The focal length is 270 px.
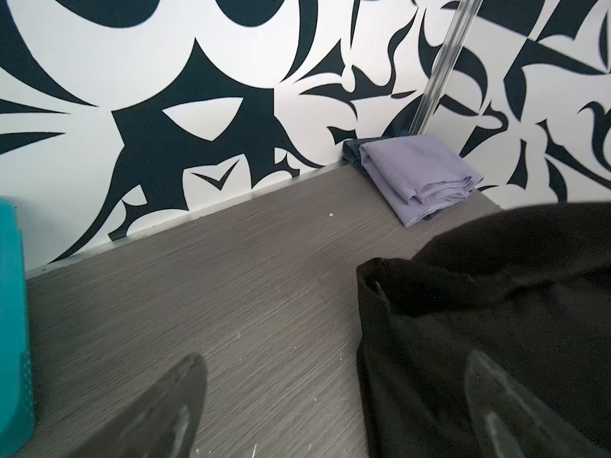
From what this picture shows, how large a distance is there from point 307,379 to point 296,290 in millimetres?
117

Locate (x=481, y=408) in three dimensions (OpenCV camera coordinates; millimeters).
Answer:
(55, 53, 82)

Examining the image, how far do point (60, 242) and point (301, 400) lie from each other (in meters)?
0.40

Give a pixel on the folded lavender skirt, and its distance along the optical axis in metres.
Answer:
(419,174), 0.543 metres

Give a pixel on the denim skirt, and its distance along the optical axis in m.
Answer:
[351, 151], 0.636 m

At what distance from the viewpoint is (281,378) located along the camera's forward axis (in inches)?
13.74

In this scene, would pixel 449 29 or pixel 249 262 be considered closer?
pixel 249 262

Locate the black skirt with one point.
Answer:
[541, 319]

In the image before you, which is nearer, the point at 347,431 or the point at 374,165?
the point at 347,431

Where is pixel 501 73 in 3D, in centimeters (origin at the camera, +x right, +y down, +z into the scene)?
(45.4, -33.5, 56.6)

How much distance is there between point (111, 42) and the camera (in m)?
0.32

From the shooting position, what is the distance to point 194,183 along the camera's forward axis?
49.1 centimetres

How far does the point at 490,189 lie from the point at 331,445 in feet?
2.23

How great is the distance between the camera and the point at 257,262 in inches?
17.68

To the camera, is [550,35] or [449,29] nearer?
[550,35]

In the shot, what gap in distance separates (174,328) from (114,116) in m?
0.27

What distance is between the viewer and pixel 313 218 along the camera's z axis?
522 mm

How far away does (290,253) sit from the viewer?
18.42 inches

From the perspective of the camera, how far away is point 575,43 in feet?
1.48

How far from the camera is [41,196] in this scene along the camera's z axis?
0.38 meters
